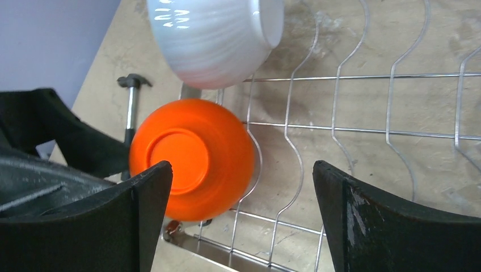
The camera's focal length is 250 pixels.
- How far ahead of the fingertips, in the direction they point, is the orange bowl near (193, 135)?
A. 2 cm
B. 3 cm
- B. 3 cm
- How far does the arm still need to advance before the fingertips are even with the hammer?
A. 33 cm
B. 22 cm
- B. 22 cm
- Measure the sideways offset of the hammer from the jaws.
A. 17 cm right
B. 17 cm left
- B. 17 cm left
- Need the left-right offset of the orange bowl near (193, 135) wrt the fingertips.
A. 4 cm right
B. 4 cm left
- B. 4 cm left
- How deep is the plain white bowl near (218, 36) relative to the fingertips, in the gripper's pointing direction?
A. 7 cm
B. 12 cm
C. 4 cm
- A. 7 cm
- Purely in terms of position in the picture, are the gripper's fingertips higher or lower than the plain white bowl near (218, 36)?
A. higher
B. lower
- B. lower
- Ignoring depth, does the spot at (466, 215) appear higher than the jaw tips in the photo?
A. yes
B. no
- B. no
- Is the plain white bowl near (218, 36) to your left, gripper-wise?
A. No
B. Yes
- B. Yes
